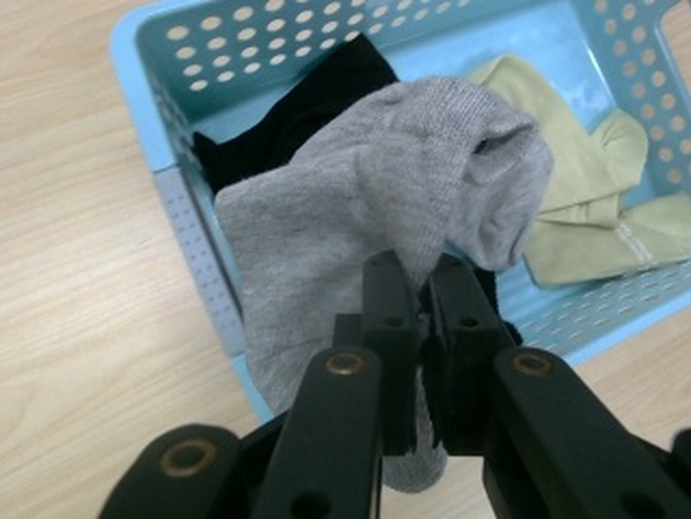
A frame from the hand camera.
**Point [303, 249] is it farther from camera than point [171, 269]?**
Nope

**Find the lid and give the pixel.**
No lid in this image

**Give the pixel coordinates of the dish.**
Not in this picture

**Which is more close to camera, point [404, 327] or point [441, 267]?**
Point [404, 327]

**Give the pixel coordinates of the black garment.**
[342, 83]

